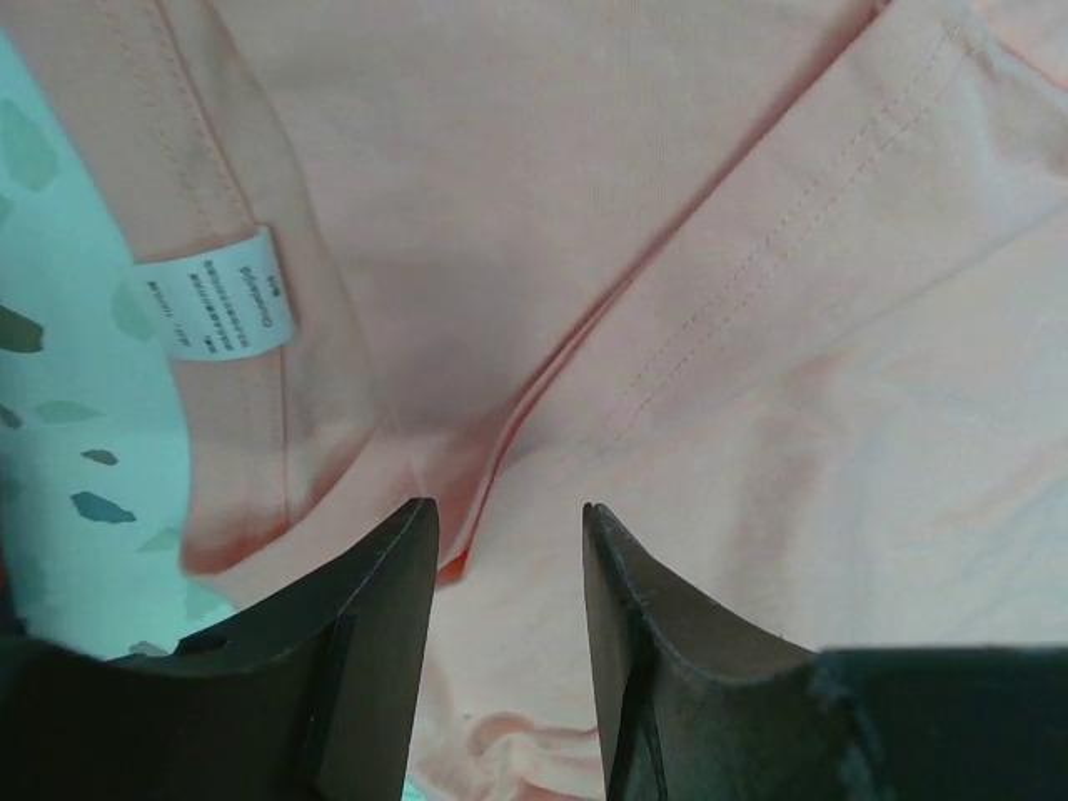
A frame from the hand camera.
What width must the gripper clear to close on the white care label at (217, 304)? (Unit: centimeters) Around 3.2 cm across.
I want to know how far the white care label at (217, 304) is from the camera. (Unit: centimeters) 14.5 cm, roughly.
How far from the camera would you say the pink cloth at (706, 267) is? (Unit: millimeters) I'd estimate 164 mm.
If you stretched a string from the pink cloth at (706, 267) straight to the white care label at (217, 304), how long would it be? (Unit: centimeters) Estimated: 11.6 cm.
